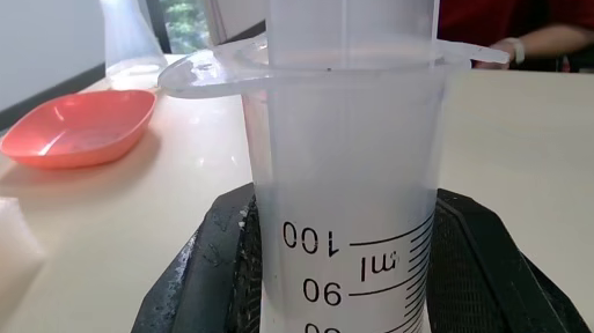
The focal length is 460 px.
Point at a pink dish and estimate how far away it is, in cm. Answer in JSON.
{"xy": [77, 131], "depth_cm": 53.0}
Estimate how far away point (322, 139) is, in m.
0.069
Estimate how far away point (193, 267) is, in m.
0.068
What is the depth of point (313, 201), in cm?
7.3
